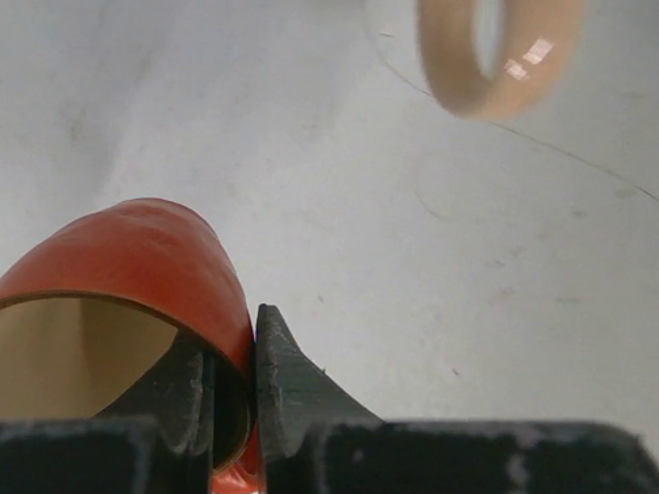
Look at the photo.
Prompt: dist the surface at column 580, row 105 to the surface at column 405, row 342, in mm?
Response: Roughly 110 mm.

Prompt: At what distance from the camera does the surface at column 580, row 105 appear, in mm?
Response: The surface at column 580, row 105 sits about 217 mm away.

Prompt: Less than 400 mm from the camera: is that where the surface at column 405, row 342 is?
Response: Yep.

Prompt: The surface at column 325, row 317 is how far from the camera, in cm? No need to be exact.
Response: 23 cm, roughly.

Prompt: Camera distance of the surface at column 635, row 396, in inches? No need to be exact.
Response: 11 in from the camera.

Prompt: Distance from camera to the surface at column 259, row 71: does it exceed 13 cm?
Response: Yep.

